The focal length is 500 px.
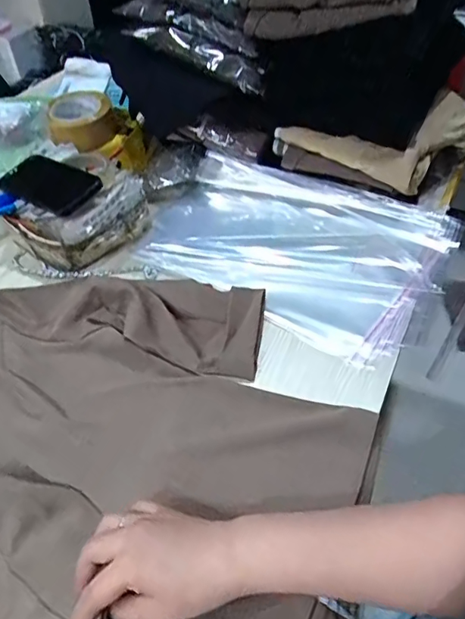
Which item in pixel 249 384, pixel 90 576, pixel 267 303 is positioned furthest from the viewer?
pixel 267 303

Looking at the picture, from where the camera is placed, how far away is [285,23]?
756 mm

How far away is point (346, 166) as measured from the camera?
79.1 cm

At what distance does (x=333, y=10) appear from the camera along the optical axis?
0.678 m

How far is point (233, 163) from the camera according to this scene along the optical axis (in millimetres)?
849

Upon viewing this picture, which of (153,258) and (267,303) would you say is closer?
(267,303)

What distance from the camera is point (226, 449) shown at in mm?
522

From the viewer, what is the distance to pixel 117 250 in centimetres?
76.5

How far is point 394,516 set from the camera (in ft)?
1.243

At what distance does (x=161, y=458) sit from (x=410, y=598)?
0.258 meters

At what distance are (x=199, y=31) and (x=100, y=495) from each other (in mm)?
688

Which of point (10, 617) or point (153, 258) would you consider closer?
point (10, 617)

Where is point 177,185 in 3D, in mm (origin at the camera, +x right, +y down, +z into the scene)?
(-98, -220, 881)

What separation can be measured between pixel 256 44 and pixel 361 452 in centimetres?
60.3

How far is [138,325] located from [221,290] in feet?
0.483

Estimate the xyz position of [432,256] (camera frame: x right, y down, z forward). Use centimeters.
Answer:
(30.1, -8.0, 74.9)

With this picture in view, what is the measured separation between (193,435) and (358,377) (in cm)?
21.1

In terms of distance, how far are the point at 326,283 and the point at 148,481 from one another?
0.369 m

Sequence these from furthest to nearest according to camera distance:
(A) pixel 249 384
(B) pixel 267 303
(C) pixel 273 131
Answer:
(C) pixel 273 131, (B) pixel 267 303, (A) pixel 249 384

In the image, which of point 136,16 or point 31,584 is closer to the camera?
point 31,584

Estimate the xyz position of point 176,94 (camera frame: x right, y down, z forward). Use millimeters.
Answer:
(-95, -368, 849)

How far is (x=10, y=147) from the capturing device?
2.599ft

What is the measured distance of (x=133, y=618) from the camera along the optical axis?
0.375 m
